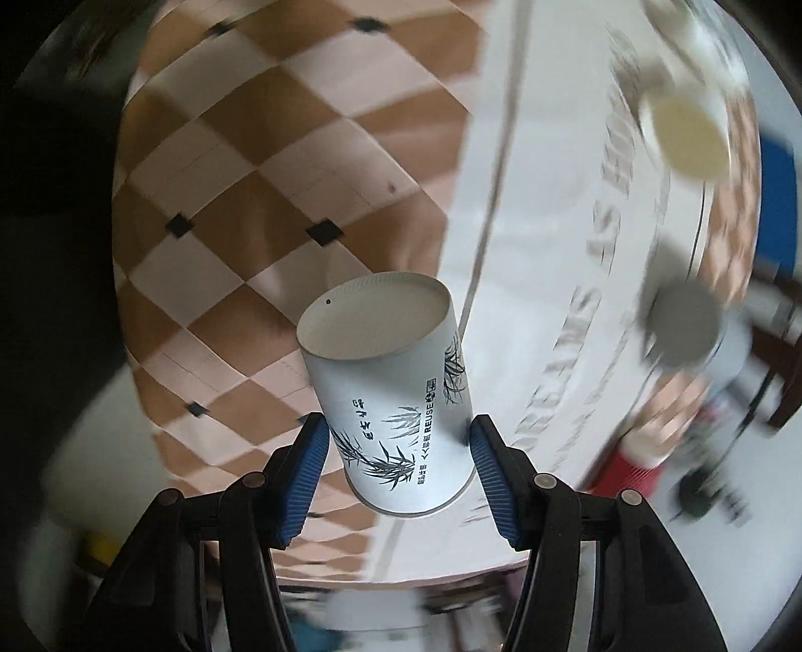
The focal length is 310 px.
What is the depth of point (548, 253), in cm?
16.0
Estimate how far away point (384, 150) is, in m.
0.125
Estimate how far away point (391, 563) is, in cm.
30.3
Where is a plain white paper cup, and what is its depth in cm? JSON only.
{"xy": [413, 354], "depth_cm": 8.2}
